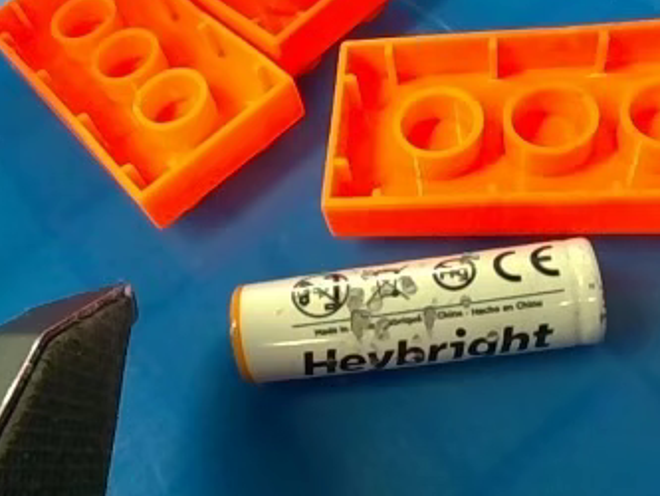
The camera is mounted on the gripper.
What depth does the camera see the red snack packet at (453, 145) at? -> There isn't a red snack packet in this view.
